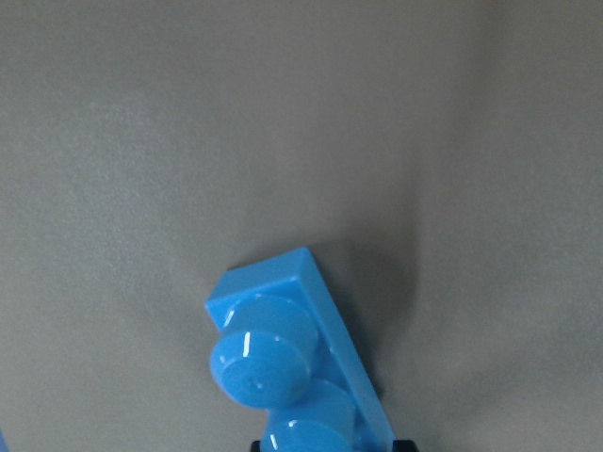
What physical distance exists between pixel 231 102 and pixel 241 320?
0.061 metres

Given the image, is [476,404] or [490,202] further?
[476,404]

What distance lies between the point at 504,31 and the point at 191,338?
0.459 ft

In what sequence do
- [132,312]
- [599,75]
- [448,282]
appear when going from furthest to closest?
[132,312] > [448,282] > [599,75]

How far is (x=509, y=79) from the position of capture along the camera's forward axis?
111mm

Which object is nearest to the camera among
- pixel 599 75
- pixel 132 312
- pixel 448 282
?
pixel 599 75

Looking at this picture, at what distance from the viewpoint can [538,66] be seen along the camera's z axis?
0.356 ft

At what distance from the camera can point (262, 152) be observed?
12.8 cm

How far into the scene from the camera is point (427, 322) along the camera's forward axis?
5.75 inches

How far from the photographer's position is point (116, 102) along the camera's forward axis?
0.423 feet

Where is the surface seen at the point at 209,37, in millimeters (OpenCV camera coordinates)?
(-25, -51, 117)

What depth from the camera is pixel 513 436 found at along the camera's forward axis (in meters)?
0.161

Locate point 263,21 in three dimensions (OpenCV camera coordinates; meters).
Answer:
(-0.010, -0.054, 0.114)

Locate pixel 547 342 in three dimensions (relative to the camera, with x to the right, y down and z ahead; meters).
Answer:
(0.080, 0.037, 0.142)

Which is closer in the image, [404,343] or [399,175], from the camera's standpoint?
[399,175]

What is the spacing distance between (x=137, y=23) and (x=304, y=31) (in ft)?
0.151

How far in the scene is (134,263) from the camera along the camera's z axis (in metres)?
0.153

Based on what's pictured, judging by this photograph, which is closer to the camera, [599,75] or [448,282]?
[599,75]

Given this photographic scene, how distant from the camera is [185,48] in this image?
119 millimetres

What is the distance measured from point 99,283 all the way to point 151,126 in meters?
0.066

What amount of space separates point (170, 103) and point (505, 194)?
0.099 metres

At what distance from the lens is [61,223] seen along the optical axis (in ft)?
0.496

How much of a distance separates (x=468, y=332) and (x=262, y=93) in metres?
0.101
